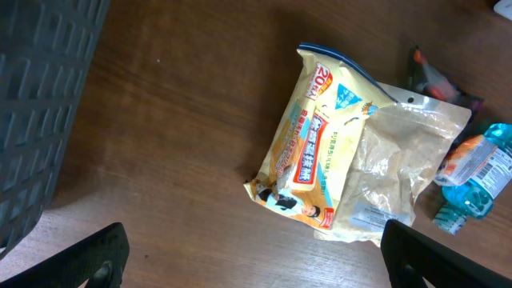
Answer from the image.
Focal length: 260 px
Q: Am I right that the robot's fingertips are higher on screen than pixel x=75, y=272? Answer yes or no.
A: Yes
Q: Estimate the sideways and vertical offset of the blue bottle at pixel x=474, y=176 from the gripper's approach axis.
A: Right by 12.2 in; down by 5.1 in
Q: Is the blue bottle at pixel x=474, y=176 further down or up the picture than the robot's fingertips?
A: Up
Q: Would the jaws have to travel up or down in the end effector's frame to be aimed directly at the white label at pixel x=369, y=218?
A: Down
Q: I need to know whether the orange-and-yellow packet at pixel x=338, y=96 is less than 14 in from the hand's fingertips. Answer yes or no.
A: Yes
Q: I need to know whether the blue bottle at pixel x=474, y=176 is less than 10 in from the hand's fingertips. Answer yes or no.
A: No
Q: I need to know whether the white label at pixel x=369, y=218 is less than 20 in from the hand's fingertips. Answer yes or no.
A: Yes
